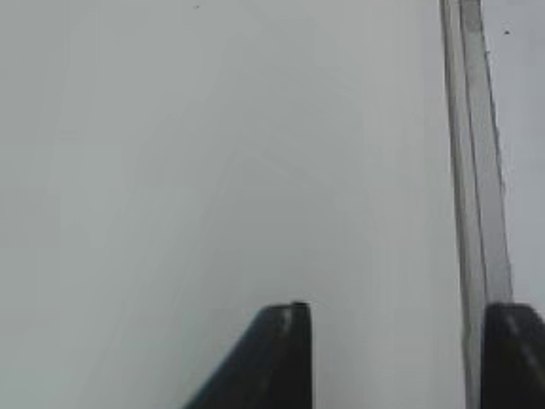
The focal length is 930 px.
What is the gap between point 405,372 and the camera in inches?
14.20

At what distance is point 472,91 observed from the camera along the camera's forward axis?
16.83 inches

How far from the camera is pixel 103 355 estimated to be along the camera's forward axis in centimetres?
38.0

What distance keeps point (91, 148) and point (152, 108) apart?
0.034 meters

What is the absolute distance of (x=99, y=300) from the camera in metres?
0.393

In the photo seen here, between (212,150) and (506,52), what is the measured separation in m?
0.148

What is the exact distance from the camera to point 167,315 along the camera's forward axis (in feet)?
1.266

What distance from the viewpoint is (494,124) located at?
0.416 meters

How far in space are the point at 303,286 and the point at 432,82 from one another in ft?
0.401

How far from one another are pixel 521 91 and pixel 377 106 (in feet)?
0.223

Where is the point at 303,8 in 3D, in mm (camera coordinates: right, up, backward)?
(16, 101, -472)

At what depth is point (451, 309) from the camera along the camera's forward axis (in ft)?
1.221

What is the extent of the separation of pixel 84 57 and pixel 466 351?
0.238 metres

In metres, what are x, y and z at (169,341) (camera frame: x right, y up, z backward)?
(-0.040, -0.054, -0.380)

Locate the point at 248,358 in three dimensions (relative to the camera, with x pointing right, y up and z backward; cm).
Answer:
(-0.2, -1.6, -10.3)

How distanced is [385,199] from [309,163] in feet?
0.129

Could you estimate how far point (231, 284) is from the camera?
390mm

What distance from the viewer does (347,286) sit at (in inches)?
15.07
